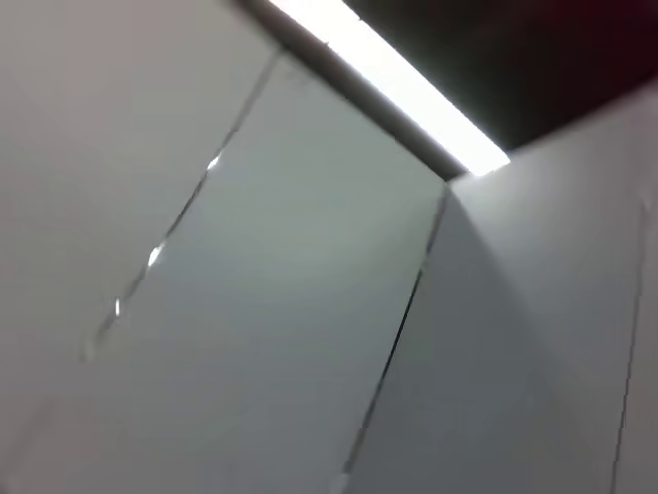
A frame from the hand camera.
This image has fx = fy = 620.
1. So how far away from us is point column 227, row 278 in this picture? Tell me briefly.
Maybe 880 millimetres.
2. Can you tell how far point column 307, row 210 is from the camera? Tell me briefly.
983 millimetres or so.
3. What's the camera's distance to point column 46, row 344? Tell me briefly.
Its depth is about 731 millimetres.
